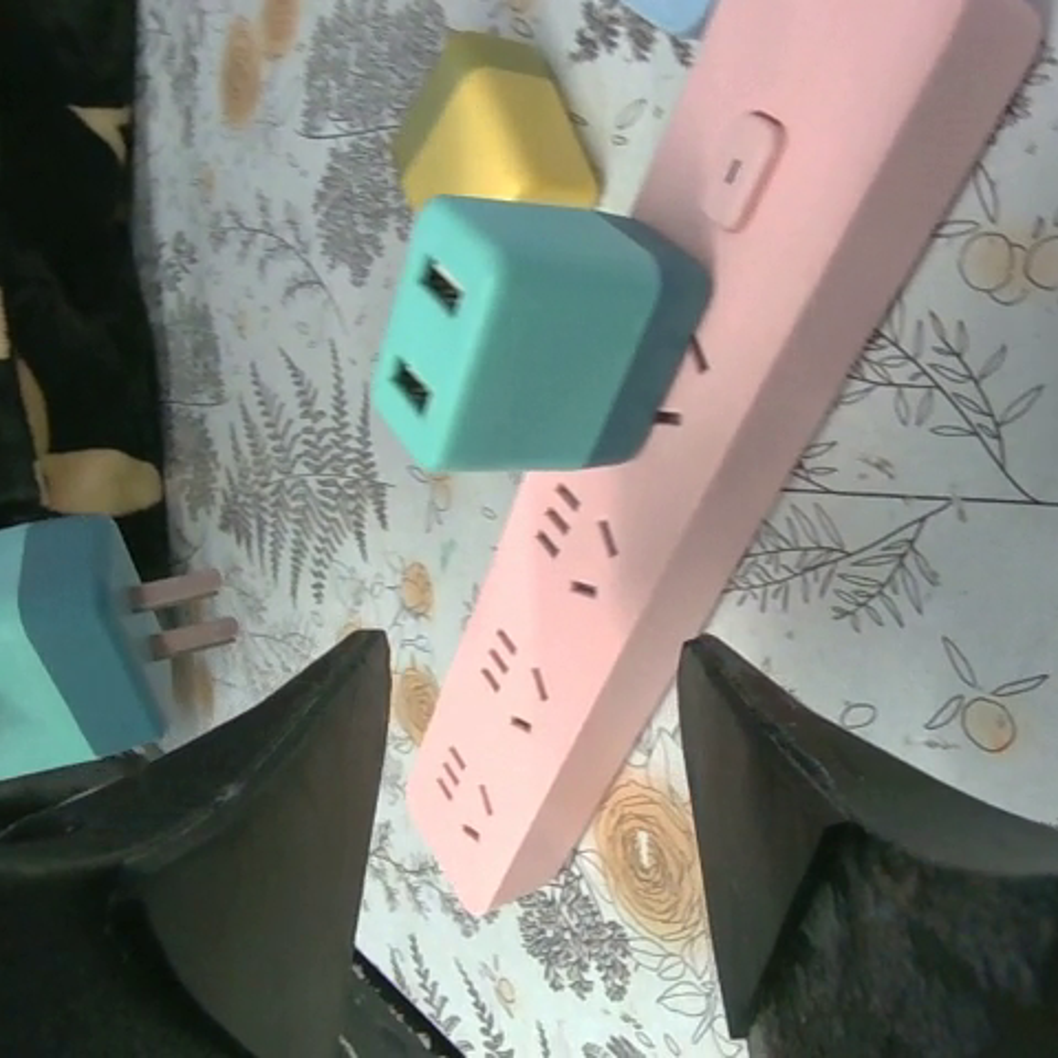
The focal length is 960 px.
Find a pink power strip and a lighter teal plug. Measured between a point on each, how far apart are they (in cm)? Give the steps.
Pink power strip: pixel (843, 100), depth ~ 13.9 cm
Lighter teal plug: pixel (552, 298), depth ~ 14.1 cm
Gap across the image ~ 5.1 cm
Depth gap = 14.1 - 13.9 = 0.2 cm
Total distance = sqrt(gap across the image**2 + depth gap**2) = sqrt(5.1**2 + 0.2**2) = 5.1 cm
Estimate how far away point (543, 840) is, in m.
0.24
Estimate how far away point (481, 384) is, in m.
0.14
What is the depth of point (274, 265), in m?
0.36
